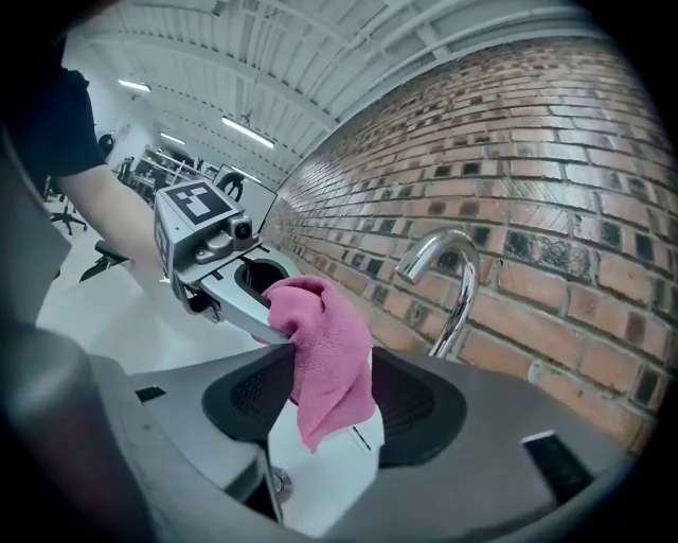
i need the depth for the spot at 257,167
No need to be exact.
=> The camera is 4247 millimeters from the spot at 257,167.
i need the depth for the spot at 202,224
No need to be exact.
=> The camera is 114 millimeters from the spot at 202,224.
i need the depth for the spot at 395,171
No need to be exact.
=> The camera is 486 millimeters from the spot at 395,171.
i need the depth for the spot at 233,147
No need to be exact.
=> The camera is 3363 millimeters from the spot at 233,147.
i need the depth for the spot at 400,181
No need to be exact.
=> The camera is 449 millimeters from the spot at 400,181.
i need the depth for the spot at 263,251
No need to be exact.
=> The camera is 175 millimeters from the spot at 263,251.
What depth would a depth sensor at the camera report for the spot at 260,331? No need to be exact.
=> Roughly 117 millimeters from the viewpoint.
Please compute the straight-line distance between the spot at 395,171 and the spot at 257,167. No need to be exact.
=> Roughly 5442 millimeters in a straight line.
